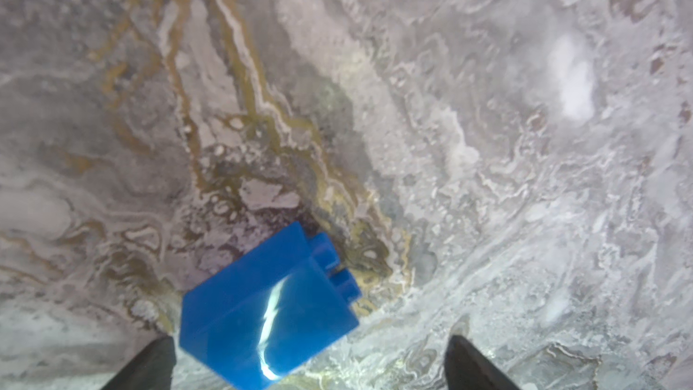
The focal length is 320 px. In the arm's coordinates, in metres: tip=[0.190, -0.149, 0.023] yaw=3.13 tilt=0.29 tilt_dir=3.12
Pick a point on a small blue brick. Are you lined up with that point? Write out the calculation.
Small blue brick: pixel (267, 311)
Where the gripper would land: (309, 352)
Gap right in the image: about -0.012 m
Gap up in the image: about 0.024 m
Image right, in the arm's axes = (cos(yaw), sin(yaw)) = (cos(3.13), sin(3.13)) = (-1.000, 0.012)
Image up, in the arm's axes = (-sin(yaw), cos(yaw)) = (-0.012, -1.000)
Move = gap right * image right + gap up * image up = -0.012 * (-1.000, 0.012) + 0.024 * (-0.012, -1.000) = (0.012, -0.024) m
Goal = tip + move = (0.190, -0.149) + (0.012, -0.024) = (0.202, -0.173) m
Distance to move = sqrt(0.012^2 + (-0.024)^2) = 0.027 m
Lined up (within 0.02 m)? 0.027 >= 0.02, so no
